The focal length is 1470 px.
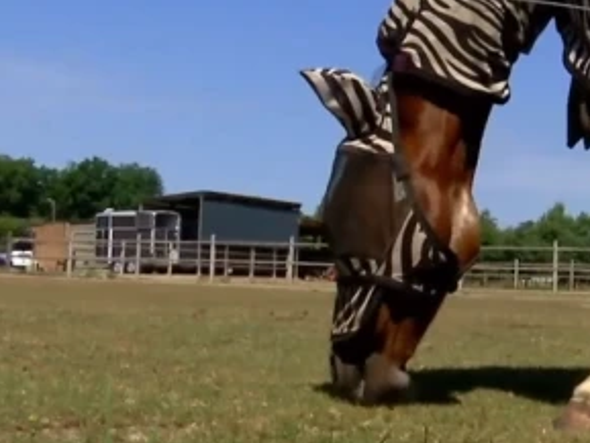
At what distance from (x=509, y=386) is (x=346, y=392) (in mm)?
977

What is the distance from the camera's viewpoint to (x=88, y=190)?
60.8m

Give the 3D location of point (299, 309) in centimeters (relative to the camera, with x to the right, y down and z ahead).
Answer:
(5, 87, 1487)

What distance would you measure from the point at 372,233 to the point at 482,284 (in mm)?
28524

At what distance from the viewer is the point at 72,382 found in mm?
5852

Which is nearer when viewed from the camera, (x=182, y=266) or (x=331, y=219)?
(x=331, y=219)

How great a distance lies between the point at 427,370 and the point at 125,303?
29.8 feet

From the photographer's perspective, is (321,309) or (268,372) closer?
(268,372)

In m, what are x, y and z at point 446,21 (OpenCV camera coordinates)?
(0.51, -0.68, 4.98)

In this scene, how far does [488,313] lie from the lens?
48.3 ft

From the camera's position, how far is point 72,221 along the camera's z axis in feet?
181

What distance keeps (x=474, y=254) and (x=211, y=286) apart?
20.8m

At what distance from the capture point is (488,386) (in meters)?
6.18

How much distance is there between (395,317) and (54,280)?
2325cm

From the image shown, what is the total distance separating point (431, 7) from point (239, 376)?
210 centimetres

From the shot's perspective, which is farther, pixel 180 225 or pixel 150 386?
pixel 180 225

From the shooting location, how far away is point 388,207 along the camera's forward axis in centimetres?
529

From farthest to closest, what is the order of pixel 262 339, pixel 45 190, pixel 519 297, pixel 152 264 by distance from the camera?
pixel 45 190 > pixel 152 264 > pixel 519 297 > pixel 262 339

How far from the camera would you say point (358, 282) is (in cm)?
539

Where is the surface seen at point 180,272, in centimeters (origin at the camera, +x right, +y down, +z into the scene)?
(-287, 128, 3835)

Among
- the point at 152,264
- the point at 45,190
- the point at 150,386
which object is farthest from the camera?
the point at 45,190

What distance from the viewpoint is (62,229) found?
48.9 metres

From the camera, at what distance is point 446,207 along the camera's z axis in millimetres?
5154
